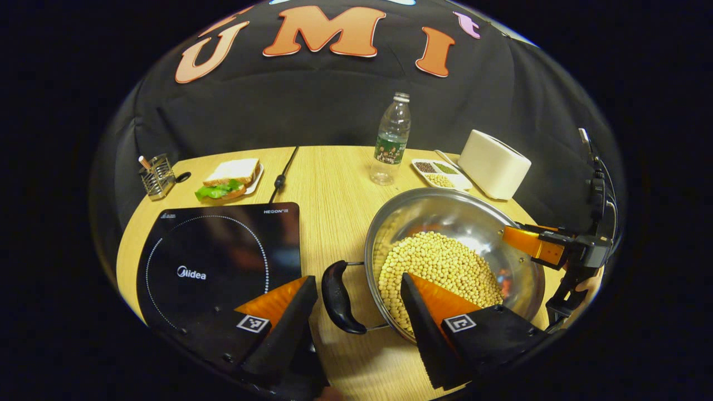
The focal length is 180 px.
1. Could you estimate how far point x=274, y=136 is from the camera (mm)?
486 millimeters.
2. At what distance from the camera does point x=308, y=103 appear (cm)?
44.0 centimeters.
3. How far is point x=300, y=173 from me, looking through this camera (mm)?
367 millimeters.
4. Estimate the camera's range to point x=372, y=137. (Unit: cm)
56.4 centimeters.
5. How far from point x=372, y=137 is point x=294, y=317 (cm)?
59.2 centimeters.
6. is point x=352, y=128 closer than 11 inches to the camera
No.
